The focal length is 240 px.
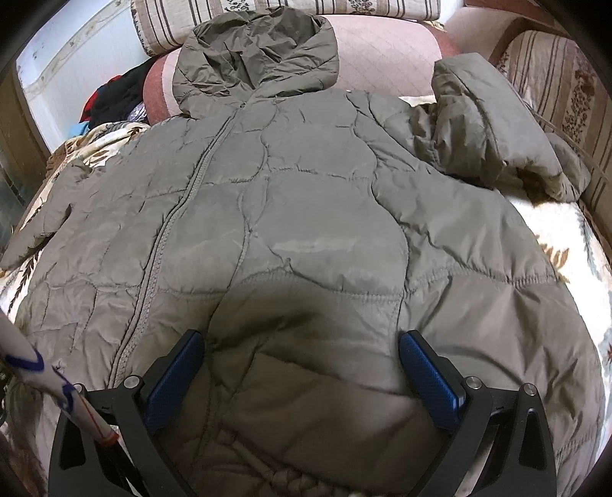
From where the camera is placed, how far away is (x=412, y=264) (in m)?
0.108

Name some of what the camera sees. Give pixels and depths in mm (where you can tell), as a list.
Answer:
- olive quilted hooded jacket (306,213): 138 mm
- striped armrest (565,88)

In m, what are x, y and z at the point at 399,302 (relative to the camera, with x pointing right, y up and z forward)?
(0.043, -0.017, 0.097)

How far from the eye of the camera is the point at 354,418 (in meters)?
0.071

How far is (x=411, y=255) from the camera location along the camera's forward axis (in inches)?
4.36

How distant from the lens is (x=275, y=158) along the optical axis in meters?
0.187

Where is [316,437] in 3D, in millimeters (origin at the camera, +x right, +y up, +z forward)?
(5, -63, 68)

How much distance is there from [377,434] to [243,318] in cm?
7.5

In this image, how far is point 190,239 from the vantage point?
0.449 ft

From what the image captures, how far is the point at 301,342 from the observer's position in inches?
3.66

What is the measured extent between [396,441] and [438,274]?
79 millimetres

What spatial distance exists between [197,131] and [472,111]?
0.300m

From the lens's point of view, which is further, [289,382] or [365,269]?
[365,269]

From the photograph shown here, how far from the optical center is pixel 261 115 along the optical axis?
24.5cm

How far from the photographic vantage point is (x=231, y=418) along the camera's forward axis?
2.97 inches

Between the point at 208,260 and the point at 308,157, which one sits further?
the point at 308,157

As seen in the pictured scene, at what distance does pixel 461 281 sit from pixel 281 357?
0.300ft

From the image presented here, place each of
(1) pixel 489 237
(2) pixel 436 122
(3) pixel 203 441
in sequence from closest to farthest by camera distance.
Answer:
1. (3) pixel 203 441
2. (1) pixel 489 237
3. (2) pixel 436 122
